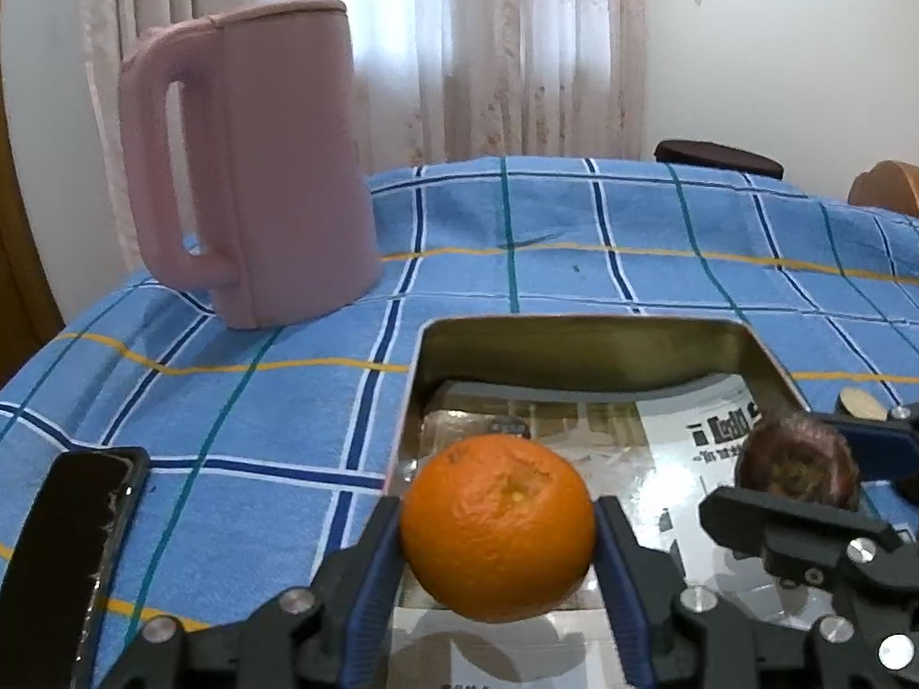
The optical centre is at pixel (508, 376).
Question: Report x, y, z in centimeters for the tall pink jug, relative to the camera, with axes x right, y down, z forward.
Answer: (-14.3, -13.4, 24.3)

